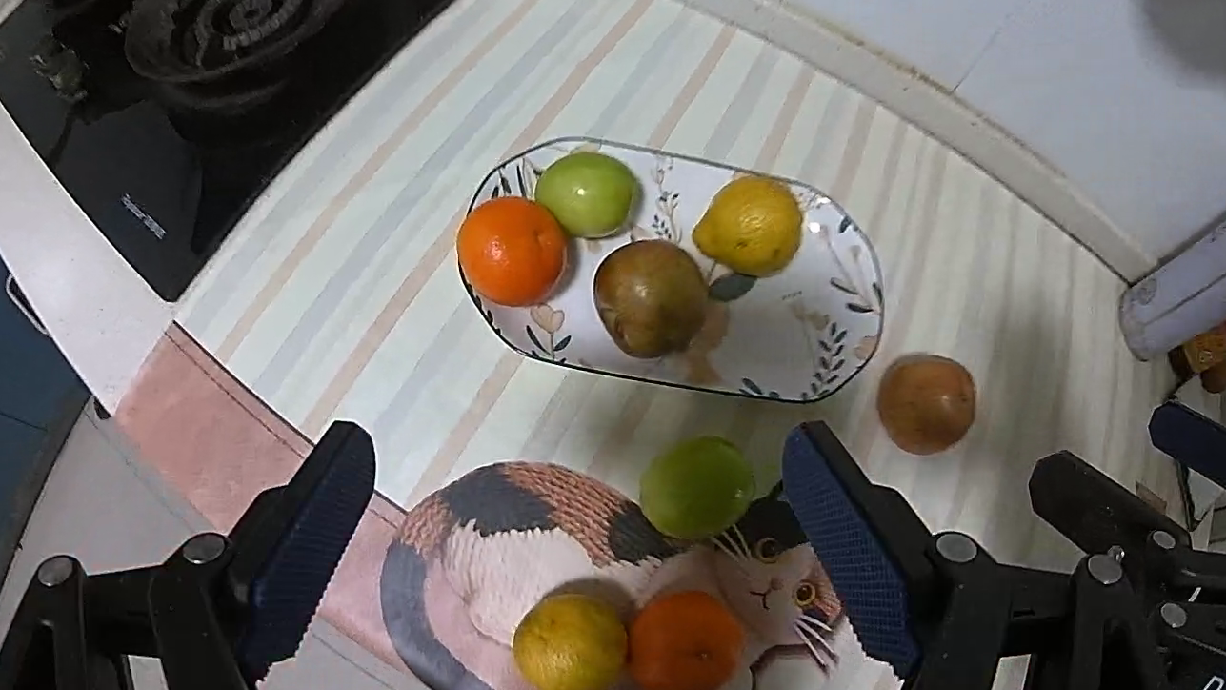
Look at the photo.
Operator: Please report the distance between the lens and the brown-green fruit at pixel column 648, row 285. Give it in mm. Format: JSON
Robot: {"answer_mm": 302}
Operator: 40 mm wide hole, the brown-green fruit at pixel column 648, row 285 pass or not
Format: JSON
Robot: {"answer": false}
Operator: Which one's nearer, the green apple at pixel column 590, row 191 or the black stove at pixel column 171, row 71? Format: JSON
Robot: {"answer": "green apple"}
